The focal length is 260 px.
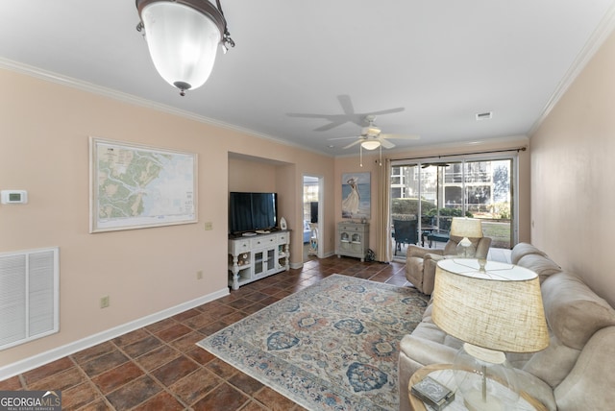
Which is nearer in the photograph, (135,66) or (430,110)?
(135,66)

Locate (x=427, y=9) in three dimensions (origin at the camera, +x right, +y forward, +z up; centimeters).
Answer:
(72, 154, 119)

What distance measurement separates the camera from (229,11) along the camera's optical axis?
156cm

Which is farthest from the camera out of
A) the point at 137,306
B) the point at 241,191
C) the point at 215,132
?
the point at 241,191

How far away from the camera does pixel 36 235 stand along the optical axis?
7.48 feet

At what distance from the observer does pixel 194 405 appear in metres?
1.84

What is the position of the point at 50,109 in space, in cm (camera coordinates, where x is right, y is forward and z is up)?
(-236, 235, 88)

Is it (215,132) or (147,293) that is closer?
(147,293)

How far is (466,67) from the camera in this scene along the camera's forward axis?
2.23 meters

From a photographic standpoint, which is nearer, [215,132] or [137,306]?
[137,306]

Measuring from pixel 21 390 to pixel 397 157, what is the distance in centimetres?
618

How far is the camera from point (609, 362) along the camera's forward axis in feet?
3.30

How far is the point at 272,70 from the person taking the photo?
2291 millimetres

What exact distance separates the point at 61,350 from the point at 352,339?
279 centimetres

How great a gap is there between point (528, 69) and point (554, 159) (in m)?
1.21

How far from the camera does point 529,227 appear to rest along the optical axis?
14.6 feet

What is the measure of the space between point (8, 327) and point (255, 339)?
2.06 meters

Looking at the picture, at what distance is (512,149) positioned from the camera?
15.2 ft

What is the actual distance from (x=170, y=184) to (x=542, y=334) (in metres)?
3.53

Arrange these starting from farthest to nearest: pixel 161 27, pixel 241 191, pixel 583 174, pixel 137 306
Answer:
pixel 241 191
pixel 137 306
pixel 583 174
pixel 161 27

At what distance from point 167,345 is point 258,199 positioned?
9.11 feet

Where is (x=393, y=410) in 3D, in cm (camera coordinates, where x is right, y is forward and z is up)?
(60, 178, -143)

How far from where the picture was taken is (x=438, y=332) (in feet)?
6.48
